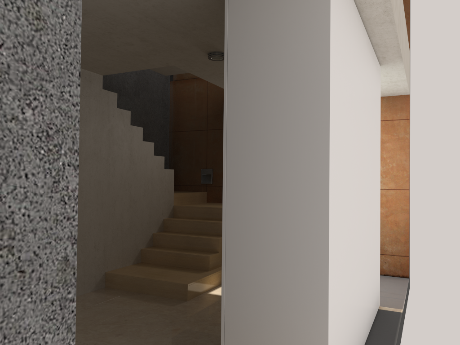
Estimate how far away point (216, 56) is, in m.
3.828
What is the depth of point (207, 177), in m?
6.876
